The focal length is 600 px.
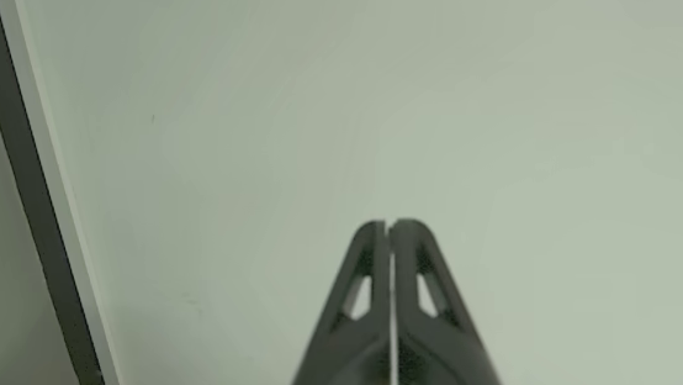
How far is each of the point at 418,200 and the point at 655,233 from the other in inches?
12.59

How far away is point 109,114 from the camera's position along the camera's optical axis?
75.8 cm

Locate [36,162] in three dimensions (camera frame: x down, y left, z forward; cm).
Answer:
(-3.8, 38.7, 78.7)

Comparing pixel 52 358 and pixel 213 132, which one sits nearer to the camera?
pixel 213 132

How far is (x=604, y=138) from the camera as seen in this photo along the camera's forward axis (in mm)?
723

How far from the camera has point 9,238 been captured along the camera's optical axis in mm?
799

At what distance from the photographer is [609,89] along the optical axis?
695 mm

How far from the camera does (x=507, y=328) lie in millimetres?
859

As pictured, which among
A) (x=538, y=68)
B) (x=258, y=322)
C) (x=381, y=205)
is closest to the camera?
(x=538, y=68)

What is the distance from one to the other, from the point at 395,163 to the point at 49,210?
0.46m

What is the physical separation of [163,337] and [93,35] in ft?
1.47

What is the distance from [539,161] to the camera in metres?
0.74

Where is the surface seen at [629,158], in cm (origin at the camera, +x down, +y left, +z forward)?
(-4.2, -36.1, 73.2)

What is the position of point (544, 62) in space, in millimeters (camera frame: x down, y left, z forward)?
(-151, -236, 687)

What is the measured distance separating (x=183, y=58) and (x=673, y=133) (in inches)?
23.56

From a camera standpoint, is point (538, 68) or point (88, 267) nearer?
point (538, 68)

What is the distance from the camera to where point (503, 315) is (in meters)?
0.85

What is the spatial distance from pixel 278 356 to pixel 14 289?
0.37 m

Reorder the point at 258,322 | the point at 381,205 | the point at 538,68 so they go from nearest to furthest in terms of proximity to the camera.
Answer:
1. the point at 538,68
2. the point at 381,205
3. the point at 258,322

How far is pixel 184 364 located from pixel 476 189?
52.1 centimetres

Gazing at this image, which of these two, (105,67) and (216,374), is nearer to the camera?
(105,67)

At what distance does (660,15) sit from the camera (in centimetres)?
65.2

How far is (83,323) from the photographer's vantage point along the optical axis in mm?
904
